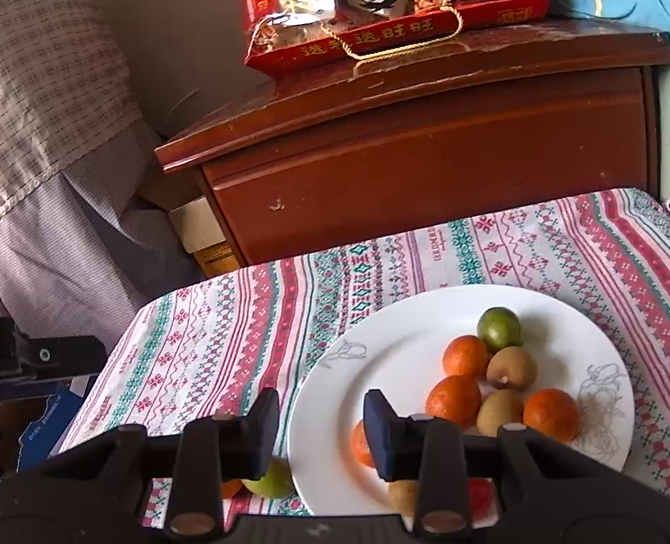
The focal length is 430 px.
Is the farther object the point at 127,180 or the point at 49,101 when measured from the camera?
the point at 127,180

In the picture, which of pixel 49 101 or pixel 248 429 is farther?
pixel 49 101

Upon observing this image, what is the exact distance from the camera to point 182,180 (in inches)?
26.97

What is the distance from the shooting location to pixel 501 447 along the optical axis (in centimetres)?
7.9

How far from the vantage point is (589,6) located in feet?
1.188

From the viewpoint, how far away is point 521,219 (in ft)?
1.179

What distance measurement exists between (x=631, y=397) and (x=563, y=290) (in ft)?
0.387

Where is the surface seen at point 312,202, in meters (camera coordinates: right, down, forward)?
(-0.021, -0.066, 0.402)

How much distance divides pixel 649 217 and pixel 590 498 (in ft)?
1.189

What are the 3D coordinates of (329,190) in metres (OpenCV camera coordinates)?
(-0.005, -0.076, 0.392)

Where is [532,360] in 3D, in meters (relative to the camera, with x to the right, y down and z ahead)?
(0.113, 0.049, 0.220)

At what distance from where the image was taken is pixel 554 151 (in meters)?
0.336

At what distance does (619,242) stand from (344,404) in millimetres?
263

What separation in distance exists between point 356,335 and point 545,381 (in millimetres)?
135

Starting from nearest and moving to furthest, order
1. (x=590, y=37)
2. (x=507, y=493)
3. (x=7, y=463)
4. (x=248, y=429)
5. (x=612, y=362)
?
(x=507, y=493) < (x=248, y=429) < (x=612, y=362) < (x=590, y=37) < (x=7, y=463)

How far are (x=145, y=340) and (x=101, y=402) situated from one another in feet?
0.279

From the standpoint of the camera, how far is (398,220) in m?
0.398

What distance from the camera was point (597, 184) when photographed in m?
0.344

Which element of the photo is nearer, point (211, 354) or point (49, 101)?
point (211, 354)

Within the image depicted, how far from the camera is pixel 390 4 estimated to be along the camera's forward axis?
447 millimetres

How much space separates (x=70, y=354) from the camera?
0.504 ft

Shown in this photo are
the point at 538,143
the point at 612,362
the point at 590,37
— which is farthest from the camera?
the point at 538,143
